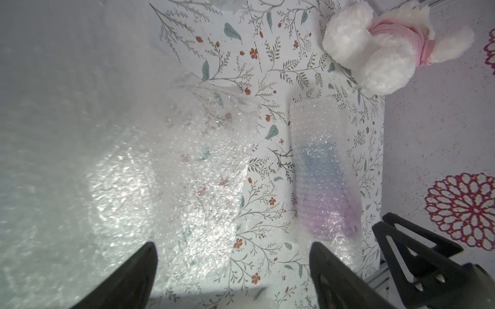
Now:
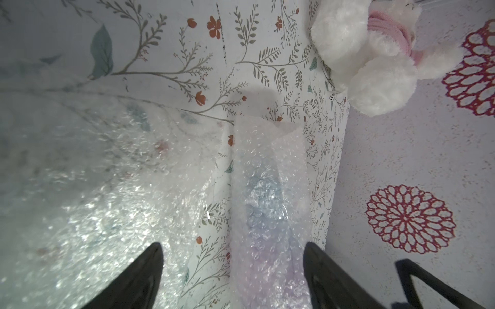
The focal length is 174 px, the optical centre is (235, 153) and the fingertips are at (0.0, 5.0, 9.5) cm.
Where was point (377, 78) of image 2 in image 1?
[377, 65]
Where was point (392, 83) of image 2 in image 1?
[389, 65]
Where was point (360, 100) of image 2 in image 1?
[368, 83]
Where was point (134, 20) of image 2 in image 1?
[217, 56]
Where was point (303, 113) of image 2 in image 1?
[327, 105]
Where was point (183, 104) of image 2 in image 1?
[238, 94]
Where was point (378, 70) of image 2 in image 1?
[376, 59]
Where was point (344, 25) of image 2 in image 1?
[344, 35]
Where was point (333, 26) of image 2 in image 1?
[336, 37]
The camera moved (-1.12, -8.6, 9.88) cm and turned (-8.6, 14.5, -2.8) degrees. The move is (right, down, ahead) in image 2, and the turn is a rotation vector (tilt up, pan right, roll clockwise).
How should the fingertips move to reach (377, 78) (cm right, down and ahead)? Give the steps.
Same point in image 1: (377, 65)
Lens distortion: small
Corrected for the turn = (377, 65) rotated by (8.6, -14.5, 2.8) degrees = (327, 53)
Shift in x = 327 - 377 = -50 px
Pixels from centre = 327 - 235 = 92 px
Depth = (focal length × move right - pixels from centre × move ahead) / shift = (174 × (-1.12) - 92 × 9.88) / (-50) = (-194.88 - 908.96) / (-50) = -1103.84 / (-50) = 22.1 cm
Right of the camera ≈ 18.3 cm
Down from the camera ≈ -8.9 cm
From the fingertips = (right, down, depth) - fingertips = (18.3, -8.9, 22.1) - (0.0, 5.0, 9.5) = (18.3, -13.9, 12.6) cm
Would closing now pinch that exact spot? no
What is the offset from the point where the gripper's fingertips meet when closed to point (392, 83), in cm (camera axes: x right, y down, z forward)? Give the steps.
Same point in image 1: (389, 65)
Lens distortion: small
Corrected for the turn = (389, 65) rotated by (8.6, -14.5, 2.8) degrees = (336, 55)
Shift in x = 336 - 392 = -56 px
Pixels from centre = 336 - 235 = 101 px
Depth = (focal length × move right - pixels from centre × move ahead) / shift = (174 × (-1.12) - 101 × 9.88) / (-56) = (-194.88 - 997.88) / (-56) = -1192.76 / (-56) = 21.3 cm
Right of the camera ≈ 19.4 cm
Down from the camera ≈ -8.0 cm
From the fingertips = (right, down, depth) - fingertips = (19.4, -8.0, 21.3) - (0.0, 5.0, 9.5) = (19.4, -13.0, 11.8) cm
Would closing now pinch that exact spot? no
